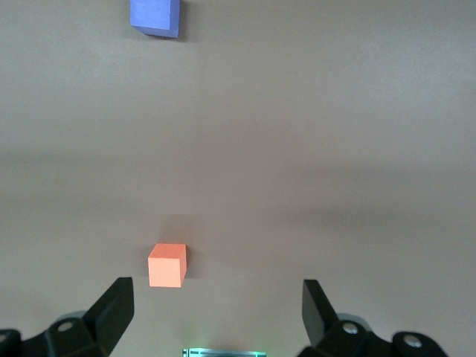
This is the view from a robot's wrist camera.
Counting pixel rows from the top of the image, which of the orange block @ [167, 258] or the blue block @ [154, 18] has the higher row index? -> the orange block
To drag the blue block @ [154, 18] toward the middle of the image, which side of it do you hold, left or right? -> right
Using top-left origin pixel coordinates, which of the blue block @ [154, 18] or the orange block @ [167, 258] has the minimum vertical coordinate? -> the blue block
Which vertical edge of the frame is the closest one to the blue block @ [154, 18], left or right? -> left
